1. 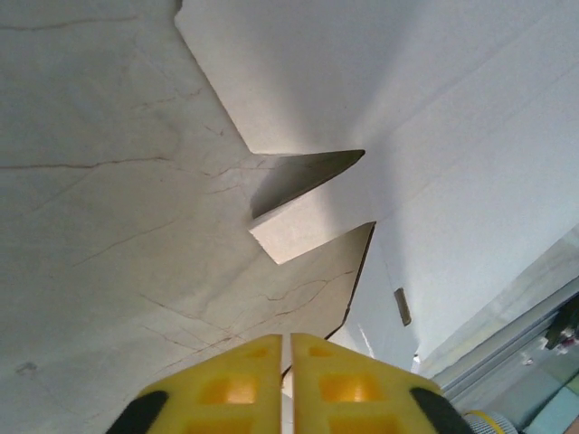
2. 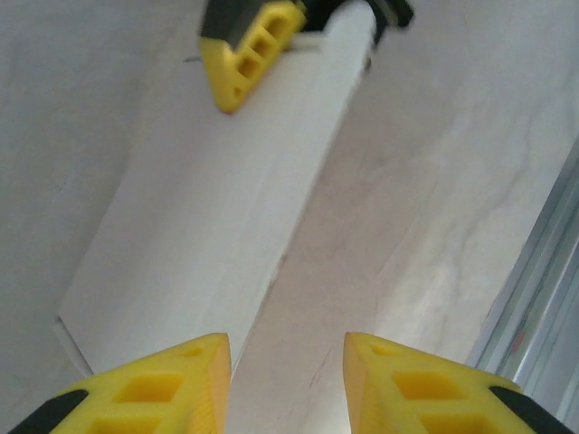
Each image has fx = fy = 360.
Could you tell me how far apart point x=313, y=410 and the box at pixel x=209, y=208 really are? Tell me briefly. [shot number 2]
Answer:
Looks like 17.1 cm.
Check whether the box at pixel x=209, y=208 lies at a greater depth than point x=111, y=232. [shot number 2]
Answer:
no
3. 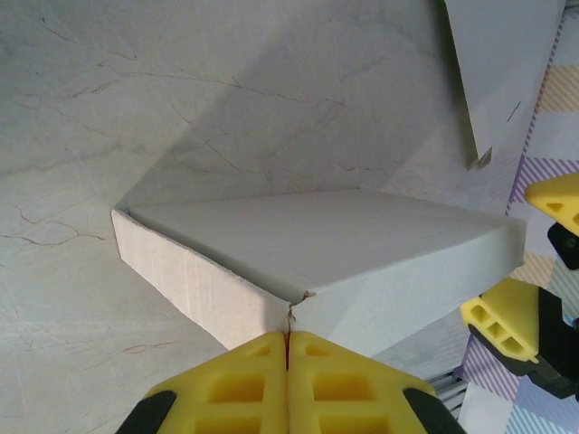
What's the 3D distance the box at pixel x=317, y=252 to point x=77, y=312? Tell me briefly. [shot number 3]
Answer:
Straight line: 13.0 cm.
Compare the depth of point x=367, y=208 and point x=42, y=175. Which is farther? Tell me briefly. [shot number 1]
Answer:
Point x=367, y=208 is further.
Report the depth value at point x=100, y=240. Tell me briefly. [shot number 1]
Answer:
Looks like 7.8 cm.
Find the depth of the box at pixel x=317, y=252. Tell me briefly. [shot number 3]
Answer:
Depth: 12.5 cm.
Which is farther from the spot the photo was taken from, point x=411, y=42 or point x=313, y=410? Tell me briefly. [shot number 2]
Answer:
Point x=411, y=42 is the farther one.
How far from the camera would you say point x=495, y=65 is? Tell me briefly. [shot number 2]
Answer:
35.4 cm or so.
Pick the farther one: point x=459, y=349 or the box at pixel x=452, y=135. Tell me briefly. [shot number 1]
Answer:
Looks like point x=459, y=349.
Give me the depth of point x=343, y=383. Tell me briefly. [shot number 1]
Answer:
Approximately 7.1 cm.
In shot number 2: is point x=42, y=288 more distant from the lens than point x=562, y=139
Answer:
no
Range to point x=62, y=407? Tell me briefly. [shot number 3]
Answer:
Its depth is about 18.0 cm.
